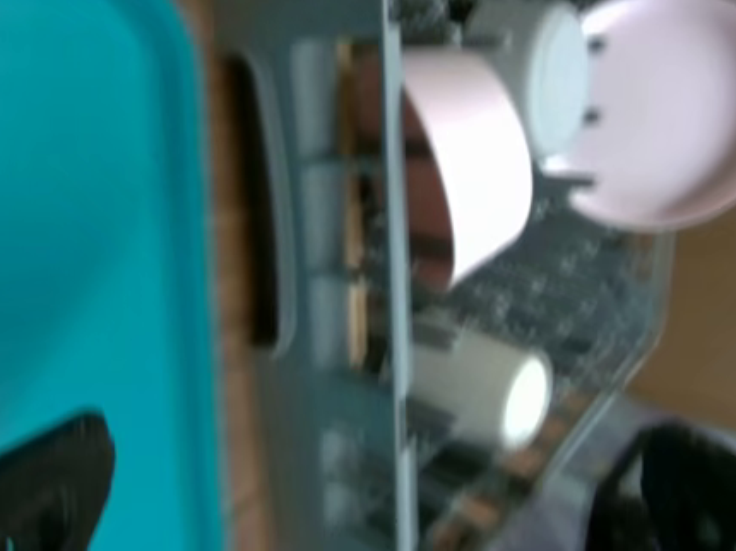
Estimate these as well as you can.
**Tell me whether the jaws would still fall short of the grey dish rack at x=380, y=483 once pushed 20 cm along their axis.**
no

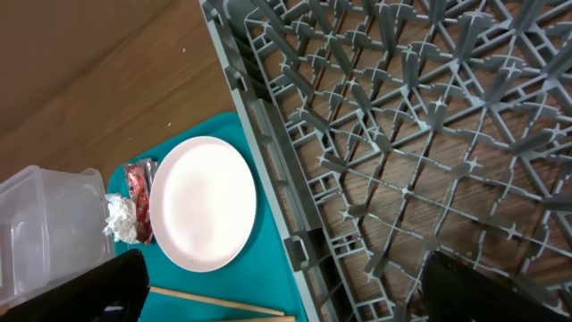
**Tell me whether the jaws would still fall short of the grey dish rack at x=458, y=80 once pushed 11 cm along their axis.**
yes

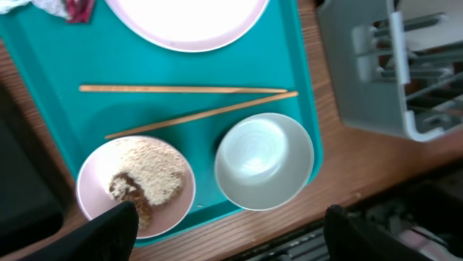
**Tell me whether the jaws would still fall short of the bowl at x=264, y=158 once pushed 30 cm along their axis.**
no

